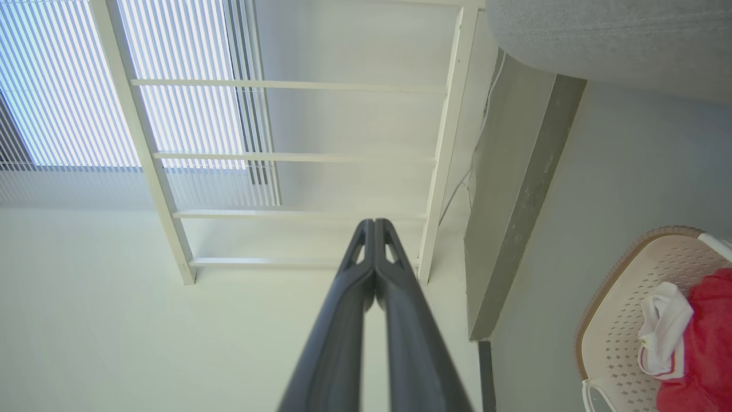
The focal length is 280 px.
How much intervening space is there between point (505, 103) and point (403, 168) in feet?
1.280

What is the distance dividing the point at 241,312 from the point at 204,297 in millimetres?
137

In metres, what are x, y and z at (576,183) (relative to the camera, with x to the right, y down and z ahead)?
(0.446, -0.045, 0.590)

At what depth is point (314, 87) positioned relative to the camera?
2.249 feet

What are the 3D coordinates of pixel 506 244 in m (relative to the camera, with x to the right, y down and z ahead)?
(0.379, 0.108, 0.759)

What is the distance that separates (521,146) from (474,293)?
0.505 meters

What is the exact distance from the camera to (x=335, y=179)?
1.048 metres

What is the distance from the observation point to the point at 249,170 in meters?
0.895

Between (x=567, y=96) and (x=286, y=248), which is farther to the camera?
(x=286, y=248)

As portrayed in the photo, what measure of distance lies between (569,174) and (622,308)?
1.068ft

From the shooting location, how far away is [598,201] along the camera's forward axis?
0.532 meters

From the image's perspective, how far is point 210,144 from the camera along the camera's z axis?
0.799 meters

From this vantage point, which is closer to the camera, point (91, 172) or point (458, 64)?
point (458, 64)

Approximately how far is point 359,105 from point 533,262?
0.683 m

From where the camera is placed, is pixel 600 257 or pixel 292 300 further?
pixel 292 300

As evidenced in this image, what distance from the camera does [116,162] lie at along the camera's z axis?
101.7 cm

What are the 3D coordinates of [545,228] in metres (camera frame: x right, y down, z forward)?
(0.440, 0.057, 0.687)

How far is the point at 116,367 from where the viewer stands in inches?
33.55

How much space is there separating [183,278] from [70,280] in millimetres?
407

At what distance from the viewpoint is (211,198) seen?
0.941 metres

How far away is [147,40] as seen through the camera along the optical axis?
2.239ft
